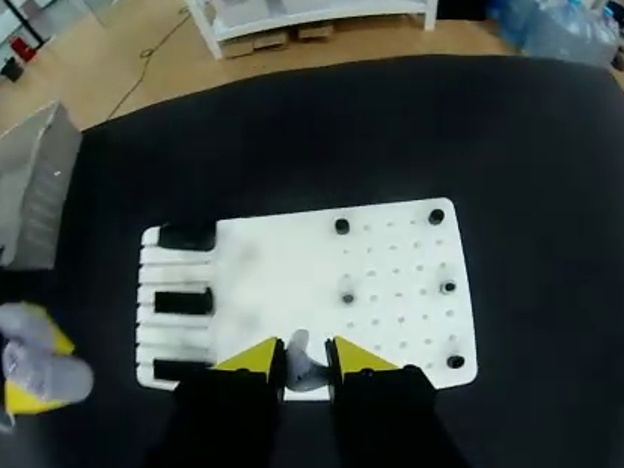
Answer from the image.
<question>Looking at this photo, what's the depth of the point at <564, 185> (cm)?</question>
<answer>24.8 cm</answer>
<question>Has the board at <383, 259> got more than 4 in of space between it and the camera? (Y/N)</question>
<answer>Y</answer>
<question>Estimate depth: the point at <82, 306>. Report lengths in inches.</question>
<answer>11.4 in</answer>
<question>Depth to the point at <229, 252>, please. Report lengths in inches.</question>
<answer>10.8 in</answer>
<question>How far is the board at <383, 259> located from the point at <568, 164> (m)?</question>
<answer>0.237 m</answer>
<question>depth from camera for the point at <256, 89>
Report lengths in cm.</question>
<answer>34.4 cm</answer>
